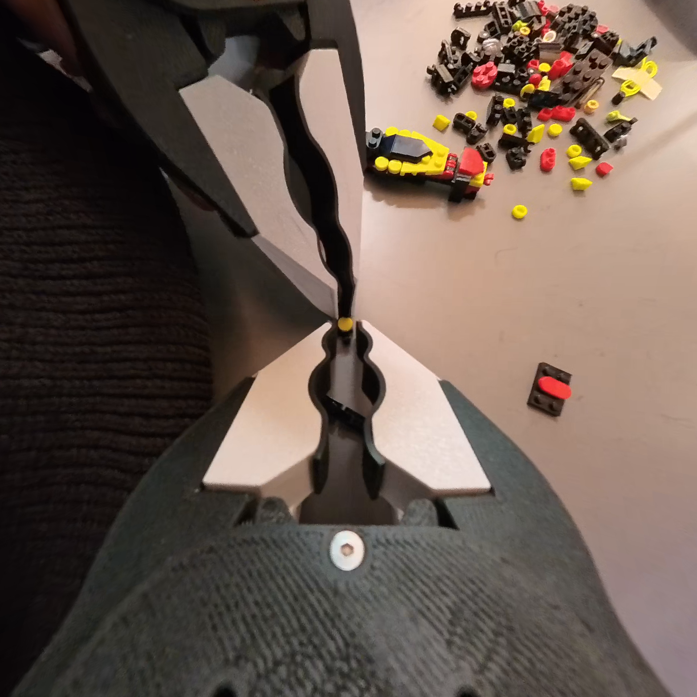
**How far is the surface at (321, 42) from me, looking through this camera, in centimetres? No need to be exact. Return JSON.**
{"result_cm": 10}

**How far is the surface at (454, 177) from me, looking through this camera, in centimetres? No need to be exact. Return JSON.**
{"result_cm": 17}

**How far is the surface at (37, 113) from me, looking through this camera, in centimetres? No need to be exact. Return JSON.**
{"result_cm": 11}

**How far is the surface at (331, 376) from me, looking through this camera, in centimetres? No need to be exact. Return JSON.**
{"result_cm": 15}

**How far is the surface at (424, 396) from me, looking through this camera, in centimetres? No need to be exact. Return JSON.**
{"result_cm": 9}

